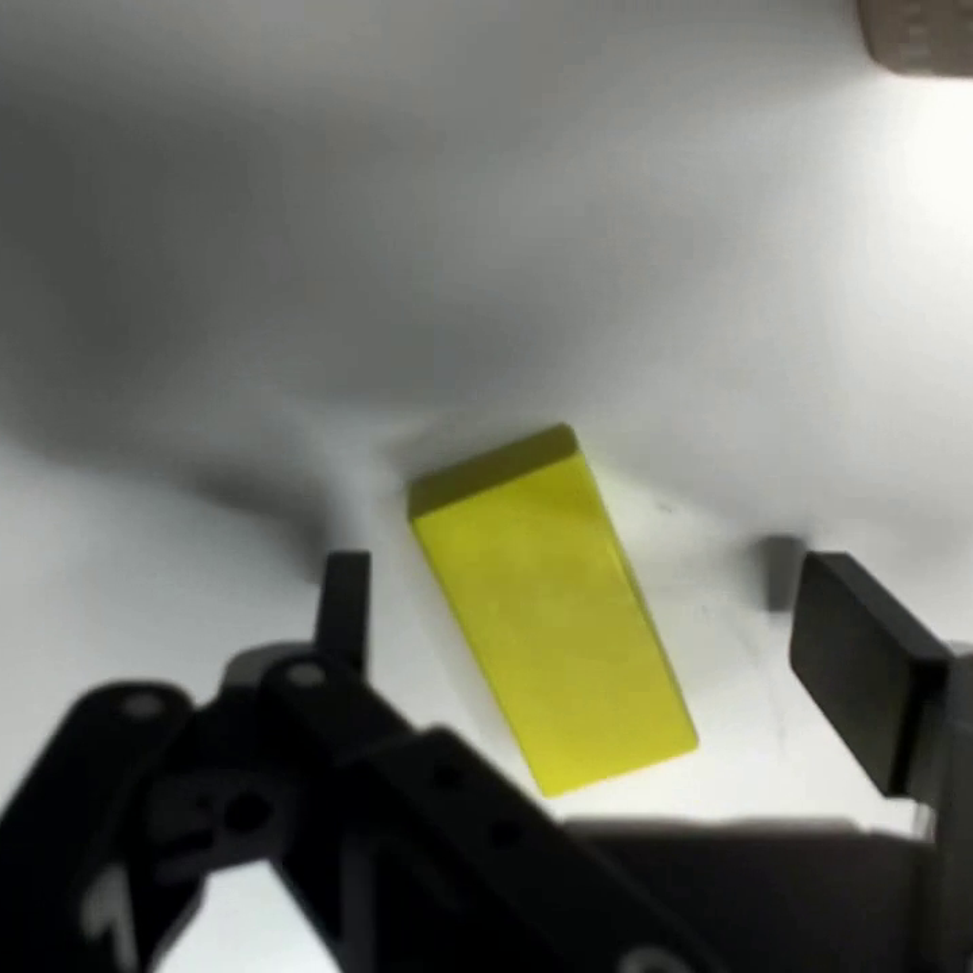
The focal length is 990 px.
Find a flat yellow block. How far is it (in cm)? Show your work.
Pixel: (554, 629)
Edges: (483, 454), (616, 777)
Size in pixels = √((616 - 483)² + (777 - 454)²) = 349 px
Physical size ≈ 6.0 cm
Distance from the camera = focal length · physical size / size in pixels = 990 · 6.0 / 349 = 17.0 cm
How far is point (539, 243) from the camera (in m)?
0.149
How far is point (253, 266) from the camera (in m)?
0.153
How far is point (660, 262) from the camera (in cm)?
15.0
